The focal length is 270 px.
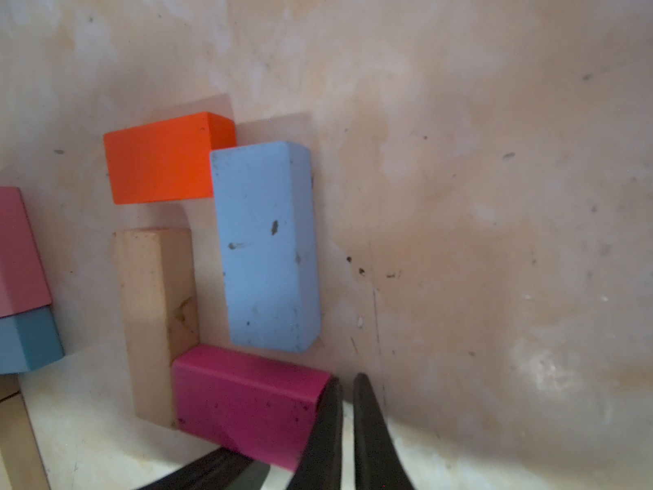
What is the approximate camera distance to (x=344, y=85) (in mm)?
84

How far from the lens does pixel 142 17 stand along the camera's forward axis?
10.8 cm

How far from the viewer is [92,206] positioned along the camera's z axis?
134 mm

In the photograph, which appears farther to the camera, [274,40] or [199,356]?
[199,356]

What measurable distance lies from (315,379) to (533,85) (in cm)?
10.4

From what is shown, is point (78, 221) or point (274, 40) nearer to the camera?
point (274, 40)

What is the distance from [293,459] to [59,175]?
0.525ft

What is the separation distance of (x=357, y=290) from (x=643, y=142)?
80 millimetres

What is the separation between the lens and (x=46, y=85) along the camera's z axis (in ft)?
0.437

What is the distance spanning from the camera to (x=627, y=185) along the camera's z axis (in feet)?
0.205

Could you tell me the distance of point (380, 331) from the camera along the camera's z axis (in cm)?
9.1

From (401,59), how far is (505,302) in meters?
0.071

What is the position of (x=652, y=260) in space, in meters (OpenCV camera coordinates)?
(0.080, 0.004, 0.063)

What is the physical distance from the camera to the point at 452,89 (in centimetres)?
7.3

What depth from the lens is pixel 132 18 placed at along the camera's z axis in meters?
0.110

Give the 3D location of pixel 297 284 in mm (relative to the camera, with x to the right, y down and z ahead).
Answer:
(-8, 11, 83)

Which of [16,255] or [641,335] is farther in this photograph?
[16,255]

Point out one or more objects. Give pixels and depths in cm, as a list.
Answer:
- light blue block (265, 245): 8.5 cm
